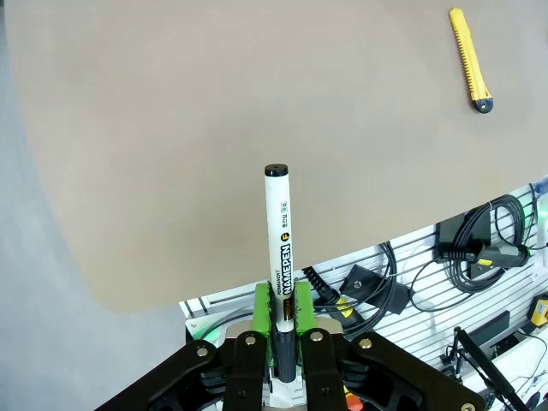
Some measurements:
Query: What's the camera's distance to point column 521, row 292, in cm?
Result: approximately 62.6 cm
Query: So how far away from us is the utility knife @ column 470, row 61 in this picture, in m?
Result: approximately 0.308 m
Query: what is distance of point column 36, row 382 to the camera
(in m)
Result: approximately 1.278 m
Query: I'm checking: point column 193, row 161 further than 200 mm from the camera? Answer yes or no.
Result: yes
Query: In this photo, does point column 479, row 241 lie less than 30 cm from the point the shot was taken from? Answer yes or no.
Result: no
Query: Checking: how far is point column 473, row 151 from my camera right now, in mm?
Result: approximately 357 mm
